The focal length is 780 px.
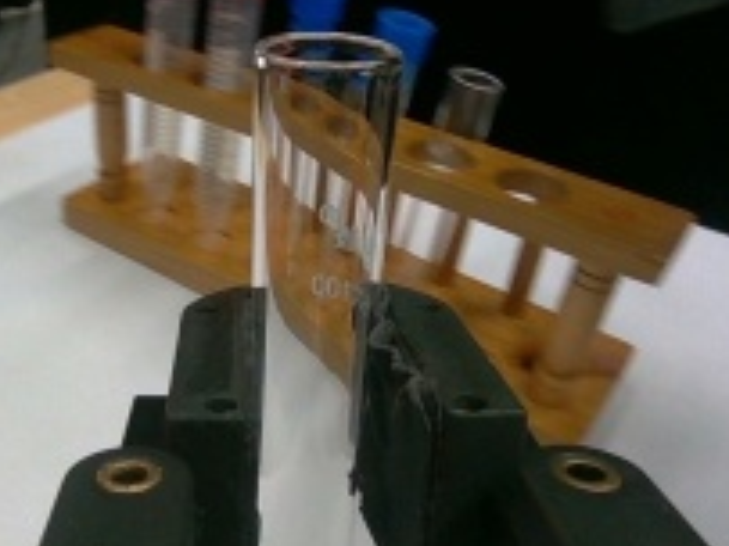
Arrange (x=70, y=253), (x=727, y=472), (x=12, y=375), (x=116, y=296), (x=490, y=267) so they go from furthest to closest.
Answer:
(x=490, y=267)
(x=70, y=253)
(x=116, y=296)
(x=727, y=472)
(x=12, y=375)

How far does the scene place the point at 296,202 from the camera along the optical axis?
0.070 metres

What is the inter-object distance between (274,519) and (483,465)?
0.026 metres

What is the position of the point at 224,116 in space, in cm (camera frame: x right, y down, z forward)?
(-5.0, -5.5, 27.6)

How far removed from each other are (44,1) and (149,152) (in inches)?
48.38

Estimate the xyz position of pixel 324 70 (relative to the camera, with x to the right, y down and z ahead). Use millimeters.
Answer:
(-3, -16, 64)

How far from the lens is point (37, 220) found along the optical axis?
0.349 meters

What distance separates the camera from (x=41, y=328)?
288 millimetres

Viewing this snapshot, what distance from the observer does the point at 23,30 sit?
2.315 m

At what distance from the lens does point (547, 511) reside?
68 mm

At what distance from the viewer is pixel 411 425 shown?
0.078 meters

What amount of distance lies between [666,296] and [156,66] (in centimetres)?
24.3

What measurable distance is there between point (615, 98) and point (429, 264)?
63.9 cm

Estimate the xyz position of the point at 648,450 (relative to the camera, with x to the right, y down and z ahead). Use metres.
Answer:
(0.097, 0.063, 0.288)

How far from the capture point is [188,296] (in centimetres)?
31.9

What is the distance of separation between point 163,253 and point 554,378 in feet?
0.533

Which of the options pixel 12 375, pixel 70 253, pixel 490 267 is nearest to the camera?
pixel 12 375

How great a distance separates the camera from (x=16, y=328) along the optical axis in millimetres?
286

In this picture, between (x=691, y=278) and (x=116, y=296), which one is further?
(x=691, y=278)

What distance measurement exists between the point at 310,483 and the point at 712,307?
0.328 meters

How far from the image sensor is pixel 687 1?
19.3 centimetres

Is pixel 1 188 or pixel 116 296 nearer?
pixel 116 296

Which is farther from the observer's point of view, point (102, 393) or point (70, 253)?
point (70, 253)
